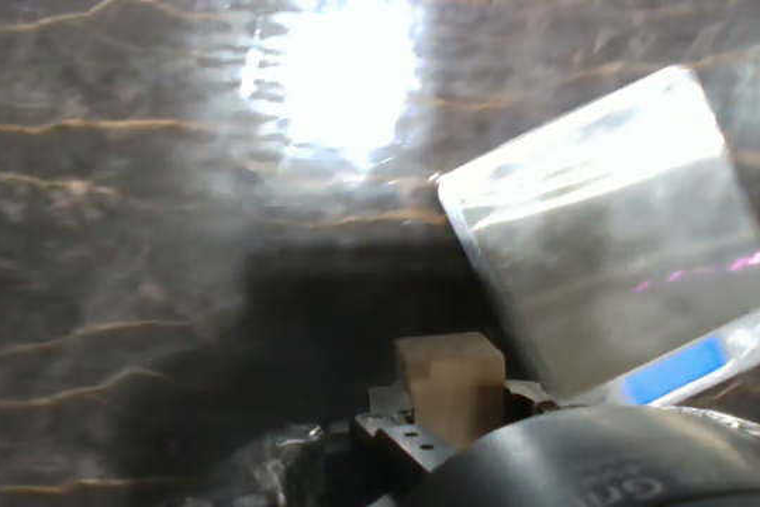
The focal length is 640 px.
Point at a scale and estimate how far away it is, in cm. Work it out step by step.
Position in the image: (600, 211)
Edges: (559, 118), (687, 396)
Apparent size = sqrt((687 - 559)^2 + (396 - 118)^2) = 306 px
Real size: about 12.5 cm
Depth = focal length * real size / apparent size = 640 * 12.5 / 306 = 26.1 cm
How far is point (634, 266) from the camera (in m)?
0.251
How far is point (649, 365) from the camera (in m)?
0.259
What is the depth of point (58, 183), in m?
0.250
